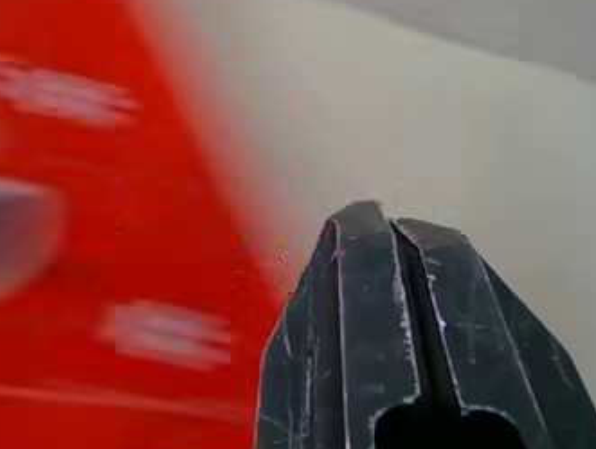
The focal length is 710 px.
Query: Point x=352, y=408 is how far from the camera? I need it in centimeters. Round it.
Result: 6 cm.
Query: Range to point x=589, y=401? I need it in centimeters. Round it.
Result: 6 cm.
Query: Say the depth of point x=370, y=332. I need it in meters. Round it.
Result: 0.07 m.
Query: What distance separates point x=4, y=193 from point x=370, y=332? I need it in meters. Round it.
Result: 0.07 m.
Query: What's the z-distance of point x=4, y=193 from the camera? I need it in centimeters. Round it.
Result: 12 cm.
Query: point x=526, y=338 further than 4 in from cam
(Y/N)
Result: N.
